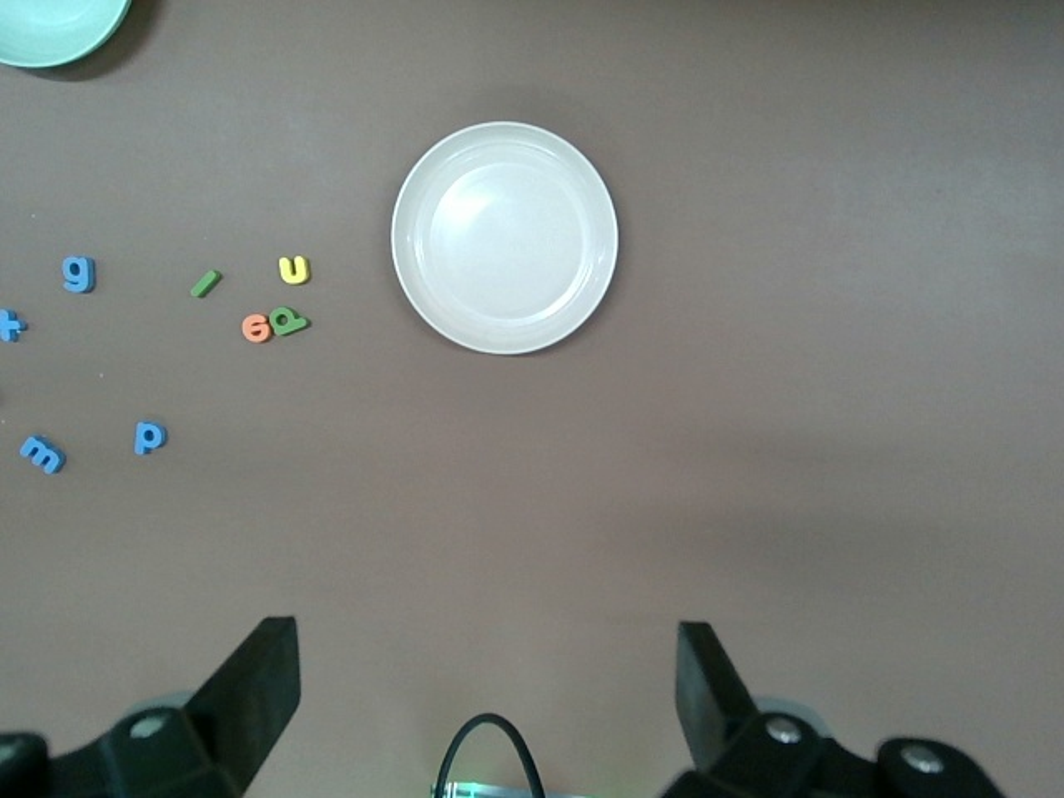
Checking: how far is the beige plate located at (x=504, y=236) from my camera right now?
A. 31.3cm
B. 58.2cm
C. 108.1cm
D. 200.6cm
B. 58.2cm
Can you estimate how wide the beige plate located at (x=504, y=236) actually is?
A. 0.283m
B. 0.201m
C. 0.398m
B. 0.201m
